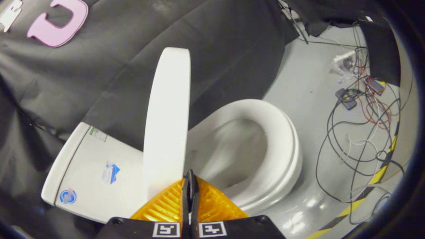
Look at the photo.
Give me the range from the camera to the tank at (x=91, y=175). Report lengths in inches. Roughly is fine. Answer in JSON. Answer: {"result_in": 11}
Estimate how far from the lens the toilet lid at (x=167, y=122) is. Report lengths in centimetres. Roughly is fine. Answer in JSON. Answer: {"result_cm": 13}
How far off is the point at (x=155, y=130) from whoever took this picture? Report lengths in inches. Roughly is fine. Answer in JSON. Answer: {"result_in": 5}
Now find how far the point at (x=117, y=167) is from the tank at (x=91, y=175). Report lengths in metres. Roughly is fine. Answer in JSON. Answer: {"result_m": 0.09}
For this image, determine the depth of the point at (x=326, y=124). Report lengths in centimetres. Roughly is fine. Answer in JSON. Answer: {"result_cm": 59}
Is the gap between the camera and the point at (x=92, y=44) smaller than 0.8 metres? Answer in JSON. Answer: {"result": true}
